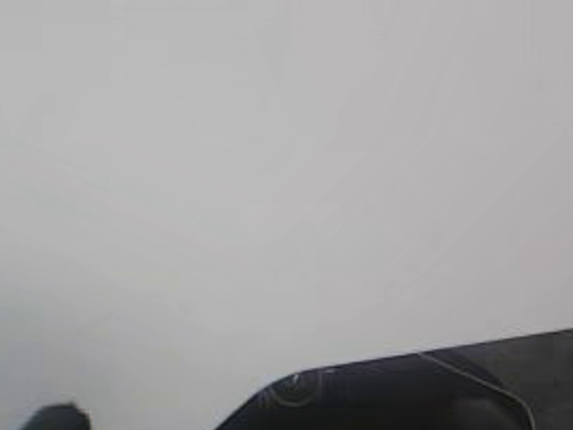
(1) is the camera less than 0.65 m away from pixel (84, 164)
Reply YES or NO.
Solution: YES
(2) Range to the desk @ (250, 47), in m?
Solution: 0.358 m
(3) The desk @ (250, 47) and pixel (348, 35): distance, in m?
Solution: 0.036 m
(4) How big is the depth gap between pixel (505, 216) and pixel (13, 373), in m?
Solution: 0.051 m
